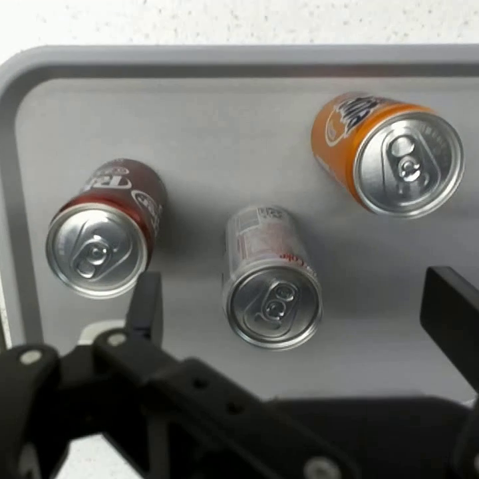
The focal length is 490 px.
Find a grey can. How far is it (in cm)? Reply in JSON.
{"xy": [272, 288], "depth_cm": 26.6}
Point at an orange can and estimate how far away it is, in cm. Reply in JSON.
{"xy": [387, 147], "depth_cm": 23.5}
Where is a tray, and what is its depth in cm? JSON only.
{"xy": [201, 110], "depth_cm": 33.1}
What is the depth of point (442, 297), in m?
0.148
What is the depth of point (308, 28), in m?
0.311
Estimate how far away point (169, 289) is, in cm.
37.9
